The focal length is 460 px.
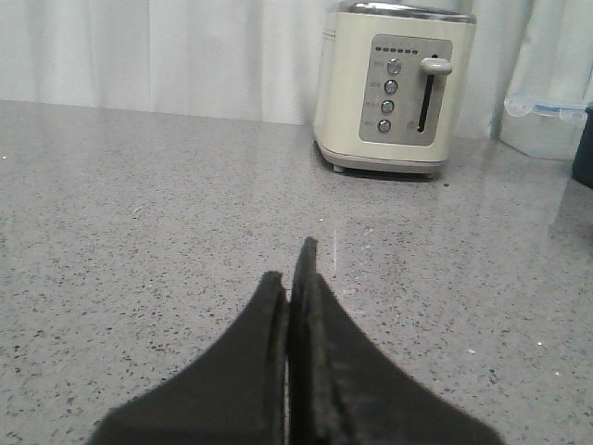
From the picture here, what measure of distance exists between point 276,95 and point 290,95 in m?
0.023

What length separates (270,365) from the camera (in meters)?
0.071

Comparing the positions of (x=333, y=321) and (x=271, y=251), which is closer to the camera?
(x=333, y=321)

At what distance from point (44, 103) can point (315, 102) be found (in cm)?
43.6

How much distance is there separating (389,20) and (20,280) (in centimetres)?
38.3

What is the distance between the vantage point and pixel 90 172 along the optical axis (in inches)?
18.41

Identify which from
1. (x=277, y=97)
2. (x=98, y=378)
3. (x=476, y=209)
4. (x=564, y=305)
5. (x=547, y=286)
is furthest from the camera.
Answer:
(x=277, y=97)

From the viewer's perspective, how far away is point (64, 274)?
0.291 metres

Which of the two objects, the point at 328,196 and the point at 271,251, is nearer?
the point at 271,251

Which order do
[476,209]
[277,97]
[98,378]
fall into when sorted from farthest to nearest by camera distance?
[277,97] > [476,209] > [98,378]

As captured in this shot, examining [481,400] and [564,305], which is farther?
[564,305]

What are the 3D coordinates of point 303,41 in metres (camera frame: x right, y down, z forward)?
(0.010, -0.253, 0.714)

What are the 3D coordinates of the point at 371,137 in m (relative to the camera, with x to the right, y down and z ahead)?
(0.081, -0.072, 0.496)

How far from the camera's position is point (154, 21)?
692 mm

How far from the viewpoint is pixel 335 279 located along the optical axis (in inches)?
12.26

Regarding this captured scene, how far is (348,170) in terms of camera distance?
1.791 feet

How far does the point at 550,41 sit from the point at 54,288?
2.439 feet

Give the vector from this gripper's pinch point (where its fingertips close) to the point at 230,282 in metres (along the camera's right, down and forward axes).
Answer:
(-0.043, 0.018, 0.182)

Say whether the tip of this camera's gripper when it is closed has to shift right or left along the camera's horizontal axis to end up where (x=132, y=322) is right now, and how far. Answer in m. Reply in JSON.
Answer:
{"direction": "left", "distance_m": 0.090}

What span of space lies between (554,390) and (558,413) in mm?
15

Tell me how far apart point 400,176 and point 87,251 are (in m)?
0.350

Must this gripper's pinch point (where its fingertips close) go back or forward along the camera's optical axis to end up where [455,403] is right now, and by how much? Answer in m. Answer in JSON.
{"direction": "forward", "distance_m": 0.101}

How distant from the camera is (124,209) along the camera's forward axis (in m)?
0.392

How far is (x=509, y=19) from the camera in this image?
70.4 cm

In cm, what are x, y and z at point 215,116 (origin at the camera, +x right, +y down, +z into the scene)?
(-13.4, -14.4, 75.2)

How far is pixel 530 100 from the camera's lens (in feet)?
2.245

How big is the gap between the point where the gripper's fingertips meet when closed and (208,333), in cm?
14.6
